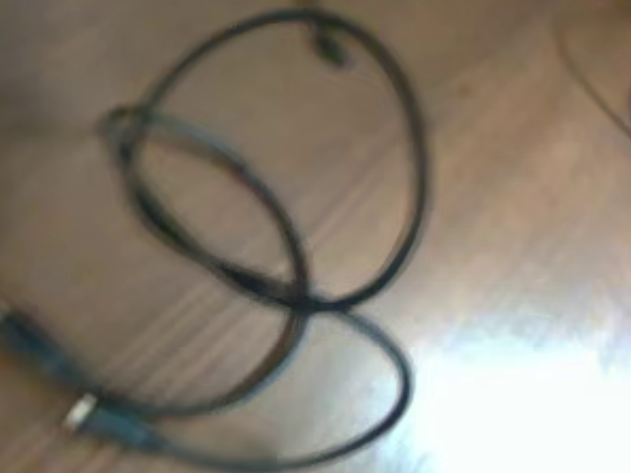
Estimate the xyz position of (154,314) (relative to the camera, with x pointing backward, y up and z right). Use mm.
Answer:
(-349, -39, -82)

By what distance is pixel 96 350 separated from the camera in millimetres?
330

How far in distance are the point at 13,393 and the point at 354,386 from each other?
173mm

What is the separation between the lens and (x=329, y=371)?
1.235 ft

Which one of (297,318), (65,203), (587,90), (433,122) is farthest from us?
(587,90)

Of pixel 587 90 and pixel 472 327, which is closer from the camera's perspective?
pixel 472 327

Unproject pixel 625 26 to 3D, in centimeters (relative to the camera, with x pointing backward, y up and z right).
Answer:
(-64.4, 19.4, 28.7)

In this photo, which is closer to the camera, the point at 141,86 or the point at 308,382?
the point at 308,382

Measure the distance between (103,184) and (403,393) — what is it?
0.659ft

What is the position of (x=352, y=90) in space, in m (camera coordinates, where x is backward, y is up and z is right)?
(-0.468, 0.098, 0.025)

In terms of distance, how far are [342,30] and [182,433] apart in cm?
29.6

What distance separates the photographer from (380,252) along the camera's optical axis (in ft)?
1.388

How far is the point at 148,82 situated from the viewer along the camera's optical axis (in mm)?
403

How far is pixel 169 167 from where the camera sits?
38.7 cm

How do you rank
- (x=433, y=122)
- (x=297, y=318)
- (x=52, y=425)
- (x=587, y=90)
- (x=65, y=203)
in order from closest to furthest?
(x=52, y=425) < (x=65, y=203) < (x=297, y=318) < (x=433, y=122) < (x=587, y=90)

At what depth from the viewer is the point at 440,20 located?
53.6cm

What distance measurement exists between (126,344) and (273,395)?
8.0cm

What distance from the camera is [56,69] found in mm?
382

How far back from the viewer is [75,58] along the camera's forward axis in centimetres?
38.9

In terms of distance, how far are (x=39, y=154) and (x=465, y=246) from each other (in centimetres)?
26.4

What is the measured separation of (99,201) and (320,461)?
0.177 meters

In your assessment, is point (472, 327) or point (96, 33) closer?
point (96, 33)

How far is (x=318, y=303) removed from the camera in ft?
1.283
